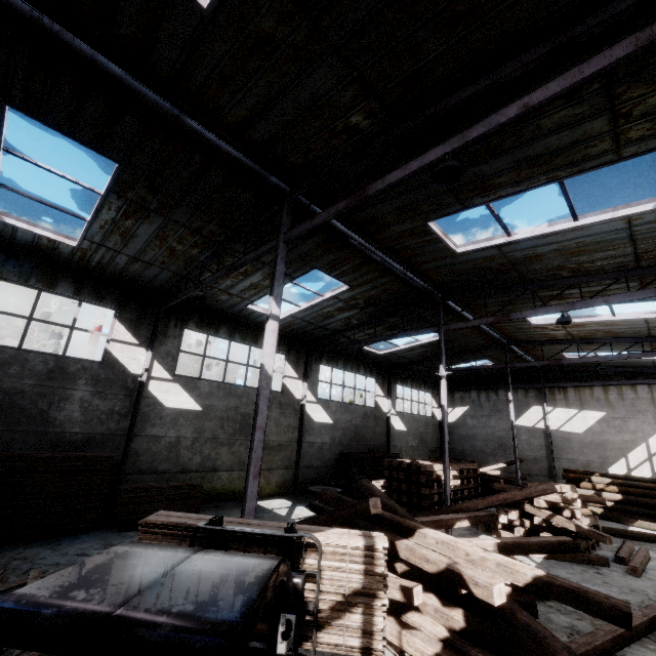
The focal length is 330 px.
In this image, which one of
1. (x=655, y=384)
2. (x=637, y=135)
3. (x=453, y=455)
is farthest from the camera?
(x=453, y=455)

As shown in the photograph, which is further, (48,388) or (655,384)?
(655,384)

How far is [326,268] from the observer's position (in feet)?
37.7

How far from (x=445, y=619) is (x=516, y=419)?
22.8 meters

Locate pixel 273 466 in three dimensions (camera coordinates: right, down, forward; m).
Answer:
(-2.63, 6.67, 15.74)

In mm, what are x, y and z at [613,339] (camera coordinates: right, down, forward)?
(13469, 556, 15477)

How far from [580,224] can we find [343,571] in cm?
880

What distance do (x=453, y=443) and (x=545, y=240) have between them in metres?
22.4

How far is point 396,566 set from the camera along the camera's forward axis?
20.2ft

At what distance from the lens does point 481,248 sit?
941cm

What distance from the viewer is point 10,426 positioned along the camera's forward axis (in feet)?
31.6

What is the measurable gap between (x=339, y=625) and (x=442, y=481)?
44.7 ft

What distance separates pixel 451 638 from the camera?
4.84 metres

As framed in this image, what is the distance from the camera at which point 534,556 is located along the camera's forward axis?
9.67 metres

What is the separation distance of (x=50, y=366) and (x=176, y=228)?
6191 millimetres

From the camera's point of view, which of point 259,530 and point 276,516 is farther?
point 276,516

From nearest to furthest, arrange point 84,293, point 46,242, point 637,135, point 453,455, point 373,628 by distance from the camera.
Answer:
point 373,628 → point 637,135 → point 46,242 → point 84,293 → point 453,455

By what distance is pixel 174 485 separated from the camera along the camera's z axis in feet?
35.8

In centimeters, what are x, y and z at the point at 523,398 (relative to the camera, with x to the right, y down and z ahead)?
(1452, 522, 2439)

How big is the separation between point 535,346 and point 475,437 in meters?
11.3

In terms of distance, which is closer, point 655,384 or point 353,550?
point 353,550

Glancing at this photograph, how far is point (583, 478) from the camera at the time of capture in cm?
1756

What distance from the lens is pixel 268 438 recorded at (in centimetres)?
1580
